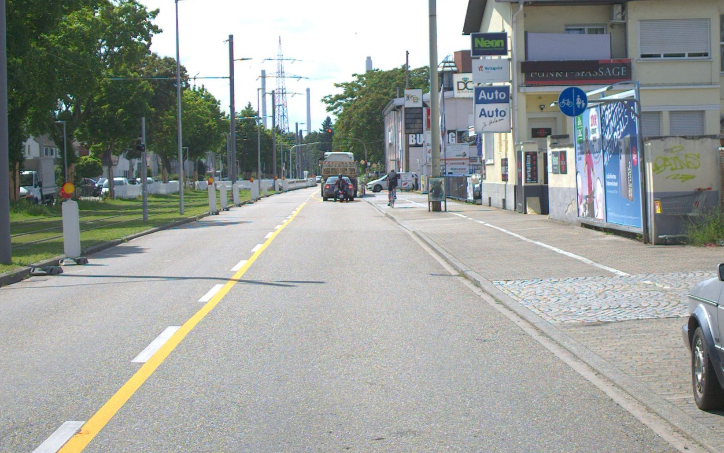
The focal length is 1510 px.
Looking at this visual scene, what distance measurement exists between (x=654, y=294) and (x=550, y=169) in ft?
99.9

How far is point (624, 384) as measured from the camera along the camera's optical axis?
1117cm

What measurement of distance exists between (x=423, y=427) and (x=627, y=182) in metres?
23.8

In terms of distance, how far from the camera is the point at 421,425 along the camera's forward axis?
929cm

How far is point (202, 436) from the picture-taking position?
8.88 metres

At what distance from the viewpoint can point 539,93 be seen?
169 ft

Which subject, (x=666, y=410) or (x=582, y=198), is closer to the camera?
(x=666, y=410)

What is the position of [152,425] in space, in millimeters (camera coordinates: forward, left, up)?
(9283, 1289, -1209)

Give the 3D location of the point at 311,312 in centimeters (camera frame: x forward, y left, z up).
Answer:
(1649, 55, -93)

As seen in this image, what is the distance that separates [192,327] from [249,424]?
554 cm

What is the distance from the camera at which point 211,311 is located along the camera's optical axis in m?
16.3

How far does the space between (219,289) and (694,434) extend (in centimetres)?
1064

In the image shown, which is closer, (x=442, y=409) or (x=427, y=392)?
(x=442, y=409)

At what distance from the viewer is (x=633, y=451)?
8515 mm

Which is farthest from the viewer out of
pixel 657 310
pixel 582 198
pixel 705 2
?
pixel 705 2

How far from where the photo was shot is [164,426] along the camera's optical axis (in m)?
9.23

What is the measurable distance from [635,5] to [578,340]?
128 ft

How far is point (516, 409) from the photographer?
32.6ft

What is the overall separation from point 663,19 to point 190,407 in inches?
1708

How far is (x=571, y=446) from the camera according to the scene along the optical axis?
8605mm

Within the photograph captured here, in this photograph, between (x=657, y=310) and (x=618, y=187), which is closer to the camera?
(x=657, y=310)

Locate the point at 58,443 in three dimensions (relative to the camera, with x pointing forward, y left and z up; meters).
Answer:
(8.65, 1.73, -1.23)

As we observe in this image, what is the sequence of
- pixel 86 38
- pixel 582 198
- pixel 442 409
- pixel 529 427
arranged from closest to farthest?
pixel 529 427 < pixel 442 409 < pixel 582 198 < pixel 86 38
